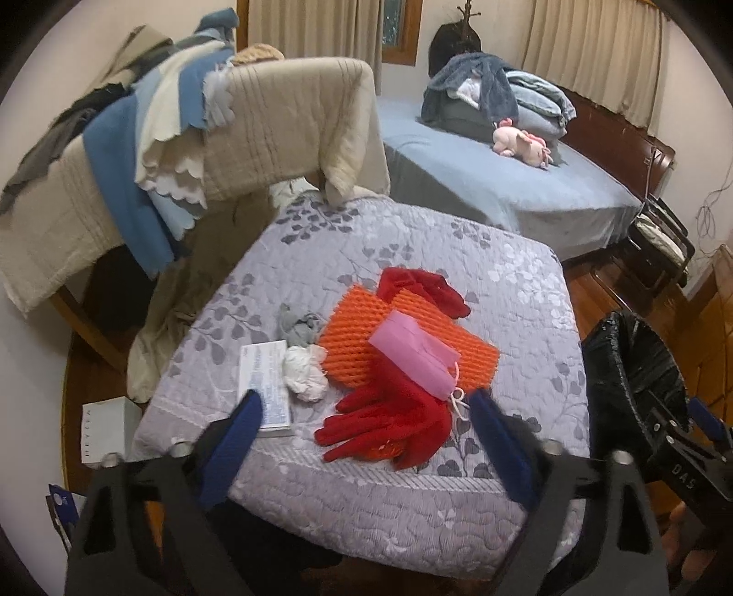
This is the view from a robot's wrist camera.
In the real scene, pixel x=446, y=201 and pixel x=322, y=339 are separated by 70.3 cm, point to point.
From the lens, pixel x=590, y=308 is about 111.3 cm away.
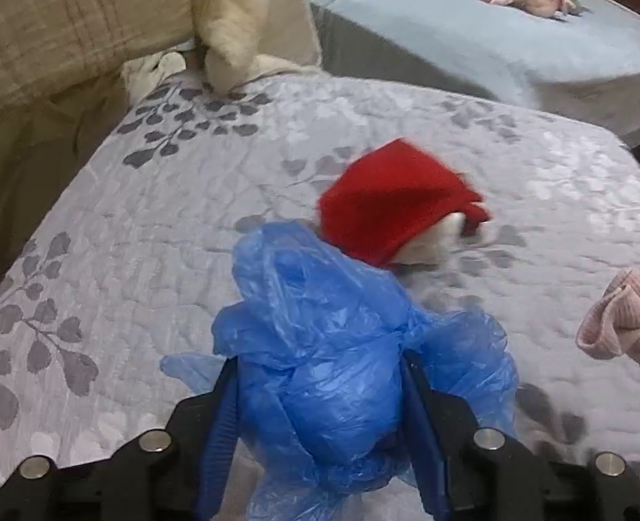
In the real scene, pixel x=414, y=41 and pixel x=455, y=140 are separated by 46.8 cm, point to point.
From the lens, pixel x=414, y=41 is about 72.0 cm away.
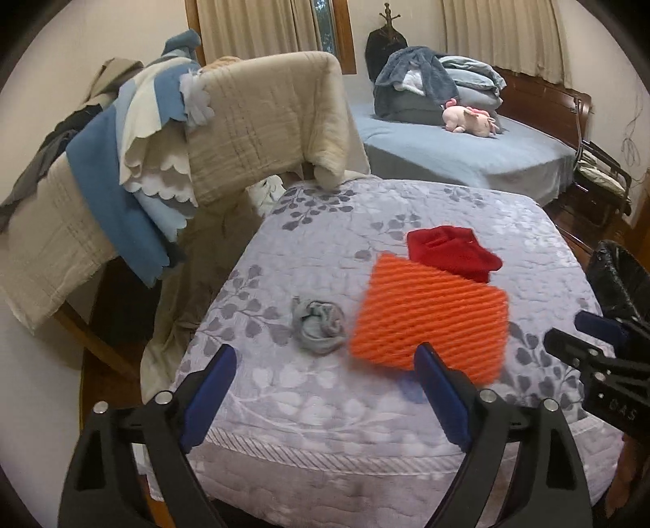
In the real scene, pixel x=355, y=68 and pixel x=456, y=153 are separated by 232.0 cm, point to point.
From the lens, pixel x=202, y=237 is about 134.1 cm away.
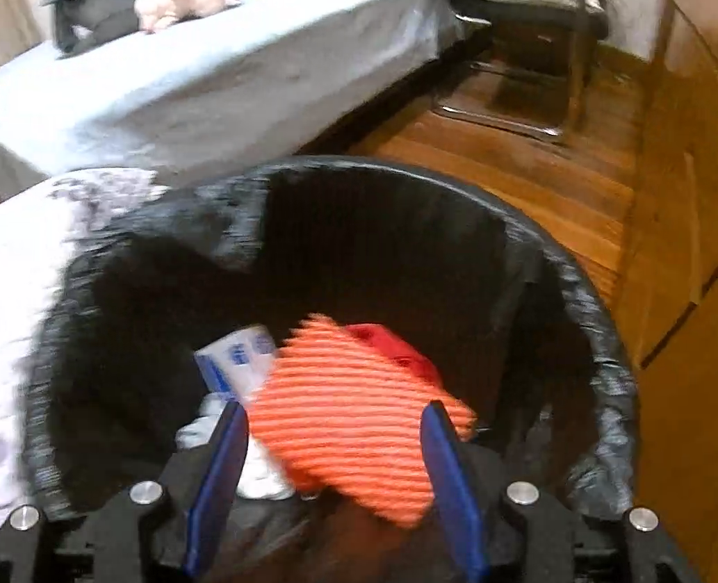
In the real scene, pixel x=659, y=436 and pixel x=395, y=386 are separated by 26.5 cm, point to point.
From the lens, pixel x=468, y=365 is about 29.2 cm away.
